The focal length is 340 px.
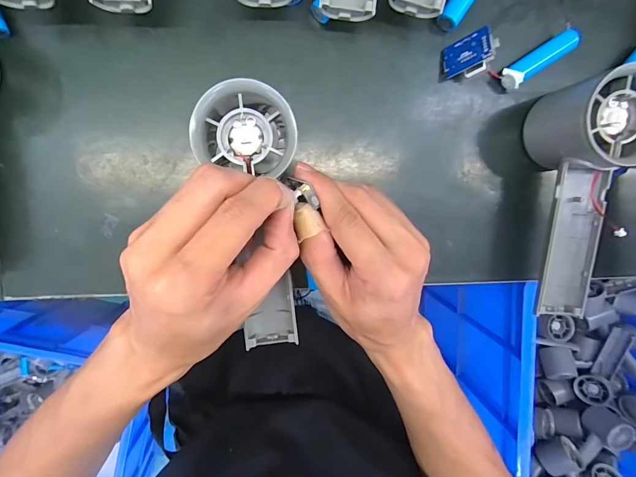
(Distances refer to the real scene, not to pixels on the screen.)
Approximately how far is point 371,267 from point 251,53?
16.7 cm

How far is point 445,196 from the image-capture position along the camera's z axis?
26.0cm

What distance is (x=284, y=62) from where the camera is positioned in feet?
0.774

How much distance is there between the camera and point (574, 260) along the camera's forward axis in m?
0.246

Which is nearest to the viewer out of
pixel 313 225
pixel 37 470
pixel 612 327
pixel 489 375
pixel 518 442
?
pixel 313 225

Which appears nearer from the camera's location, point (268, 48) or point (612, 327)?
point (268, 48)

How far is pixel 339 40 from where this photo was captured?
0.775ft

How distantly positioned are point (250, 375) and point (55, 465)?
6.57 inches

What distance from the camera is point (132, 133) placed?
0.239 metres

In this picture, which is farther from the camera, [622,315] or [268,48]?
[622,315]

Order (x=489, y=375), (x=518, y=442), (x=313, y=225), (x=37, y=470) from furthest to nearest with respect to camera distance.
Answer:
(x=489, y=375) > (x=518, y=442) > (x=37, y=470) > (x=313, y=225)

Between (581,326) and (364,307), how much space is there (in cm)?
74.8

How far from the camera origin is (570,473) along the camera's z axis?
0.653 meters

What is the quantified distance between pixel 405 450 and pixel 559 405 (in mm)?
618

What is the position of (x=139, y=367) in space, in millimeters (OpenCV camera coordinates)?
(-101, 73, 187)

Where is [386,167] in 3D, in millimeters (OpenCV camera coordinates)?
(49, -52, 251)

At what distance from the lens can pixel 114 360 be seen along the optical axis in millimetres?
195

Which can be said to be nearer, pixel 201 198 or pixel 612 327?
pixel 201 198

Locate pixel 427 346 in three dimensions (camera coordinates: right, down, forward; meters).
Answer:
(0.080, 0.080, 0.254)

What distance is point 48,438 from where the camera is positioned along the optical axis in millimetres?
210

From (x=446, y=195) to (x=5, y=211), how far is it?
1.042 ft

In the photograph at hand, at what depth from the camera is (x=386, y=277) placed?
0.183 m

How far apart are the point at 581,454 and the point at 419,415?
647 millimetres
